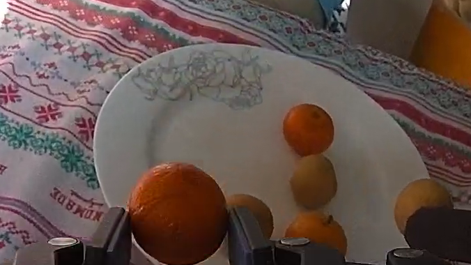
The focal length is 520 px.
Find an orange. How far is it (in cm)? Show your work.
Position in the image: (177, 214)
Opposite edges: (129, 214), (227, 214)
Apparent span = 227 - 129 = 98 px
Physical span ≈ 2.6 cm
Distance = focal length * physical span / apparent span = 520 * 2.6 / 98 = 13.8 cm
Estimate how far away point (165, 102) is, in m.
0.31
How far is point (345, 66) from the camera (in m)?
0.38
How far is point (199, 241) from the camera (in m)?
0.13
